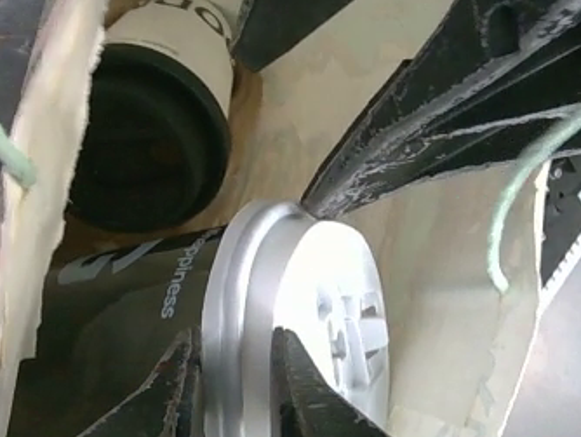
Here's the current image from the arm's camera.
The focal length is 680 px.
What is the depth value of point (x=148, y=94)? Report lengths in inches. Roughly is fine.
11 in
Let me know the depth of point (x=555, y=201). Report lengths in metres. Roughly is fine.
0.59 m
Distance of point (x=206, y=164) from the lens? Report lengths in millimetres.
294 mm
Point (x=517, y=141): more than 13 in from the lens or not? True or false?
false
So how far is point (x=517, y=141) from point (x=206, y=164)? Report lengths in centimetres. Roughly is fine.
16 cm
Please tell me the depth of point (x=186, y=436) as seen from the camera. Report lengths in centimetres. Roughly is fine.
9 cm
